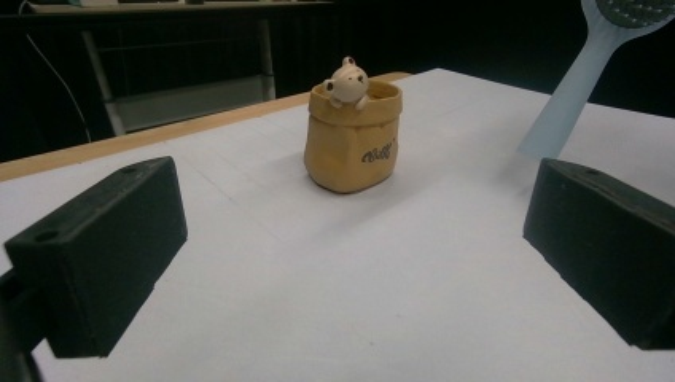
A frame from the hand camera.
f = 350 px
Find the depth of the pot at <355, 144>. ~0.268 m
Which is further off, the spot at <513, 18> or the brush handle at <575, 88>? The spot at <513, 18>
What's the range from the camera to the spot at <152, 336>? ~0.175 m
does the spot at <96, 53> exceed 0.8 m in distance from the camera Yes
